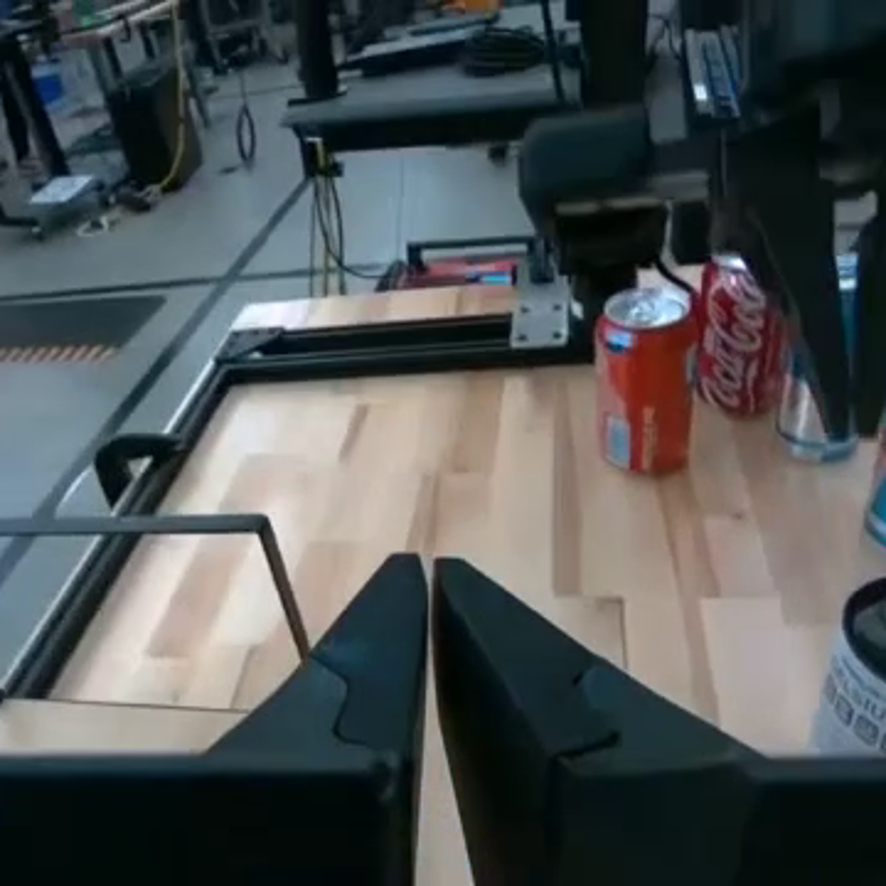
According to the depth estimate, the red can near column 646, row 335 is 512mm from the camera.
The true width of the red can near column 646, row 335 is 59mm.
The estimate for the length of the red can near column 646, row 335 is 127mm.
